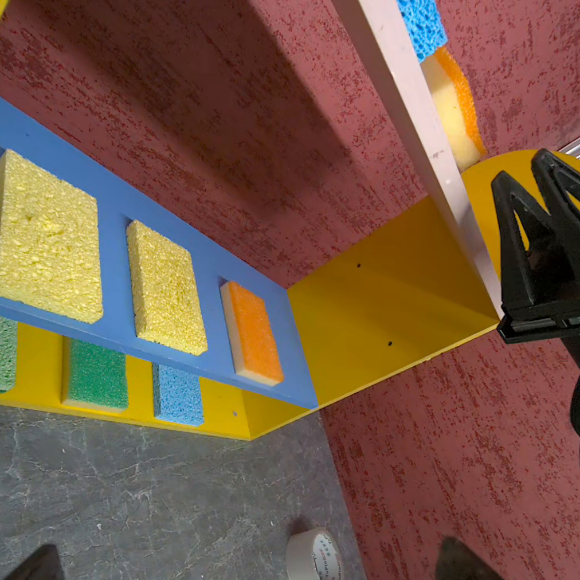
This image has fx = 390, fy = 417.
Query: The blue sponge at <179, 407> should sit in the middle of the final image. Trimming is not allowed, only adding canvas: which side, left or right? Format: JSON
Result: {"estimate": "left"}
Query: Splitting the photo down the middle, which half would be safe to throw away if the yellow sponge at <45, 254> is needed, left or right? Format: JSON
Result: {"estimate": "right"}
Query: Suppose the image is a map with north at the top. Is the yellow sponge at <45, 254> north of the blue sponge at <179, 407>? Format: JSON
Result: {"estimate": "yes"}
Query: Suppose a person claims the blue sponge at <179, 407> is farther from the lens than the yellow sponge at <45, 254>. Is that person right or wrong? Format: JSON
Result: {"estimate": "right"}
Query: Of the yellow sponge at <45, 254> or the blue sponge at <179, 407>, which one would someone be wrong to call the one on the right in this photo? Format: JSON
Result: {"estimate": "the yellow sponge"}
